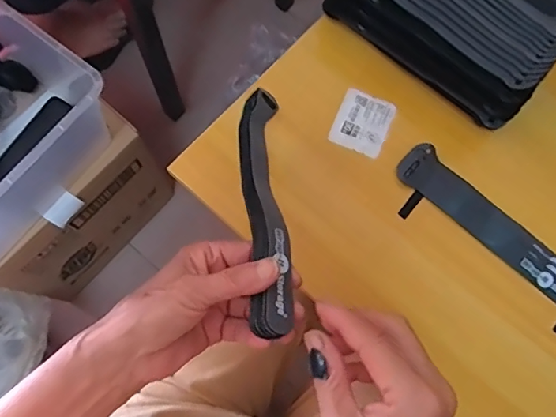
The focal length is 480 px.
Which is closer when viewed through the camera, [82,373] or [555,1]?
[82,373]

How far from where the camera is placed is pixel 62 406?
28.6cm

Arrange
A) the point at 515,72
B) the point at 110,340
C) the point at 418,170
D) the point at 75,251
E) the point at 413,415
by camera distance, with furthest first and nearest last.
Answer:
the point at 75,251, the point at 418,170, the point at 515,72, the point at 110,340, the point at 413,415

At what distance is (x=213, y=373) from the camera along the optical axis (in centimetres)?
45.5

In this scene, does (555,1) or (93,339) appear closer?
(93,339)

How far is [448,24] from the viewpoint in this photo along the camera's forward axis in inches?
15.97

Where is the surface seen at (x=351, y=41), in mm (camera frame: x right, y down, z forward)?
(73, -165, 474)

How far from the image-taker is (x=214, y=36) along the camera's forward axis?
3.331 ft

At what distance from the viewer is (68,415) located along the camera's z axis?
288mm

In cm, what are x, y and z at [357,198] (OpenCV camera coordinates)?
(7.3, -0.9, 43.9)

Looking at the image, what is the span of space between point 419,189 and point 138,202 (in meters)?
0.534

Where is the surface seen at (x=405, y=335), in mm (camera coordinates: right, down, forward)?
(72, 71, 271)

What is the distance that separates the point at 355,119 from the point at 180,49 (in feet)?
2.138

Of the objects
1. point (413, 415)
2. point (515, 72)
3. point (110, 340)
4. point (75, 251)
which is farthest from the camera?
point (75, 251)

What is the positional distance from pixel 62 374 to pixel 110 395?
31mm

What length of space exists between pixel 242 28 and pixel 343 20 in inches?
22.07

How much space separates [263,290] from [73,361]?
4.62 inches

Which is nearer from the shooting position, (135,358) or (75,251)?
(135,358)

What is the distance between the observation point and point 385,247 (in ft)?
1.447

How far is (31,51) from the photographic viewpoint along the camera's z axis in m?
0.703

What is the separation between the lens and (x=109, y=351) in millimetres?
278

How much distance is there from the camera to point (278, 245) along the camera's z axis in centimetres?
30.5

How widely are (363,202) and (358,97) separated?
10.2 cm
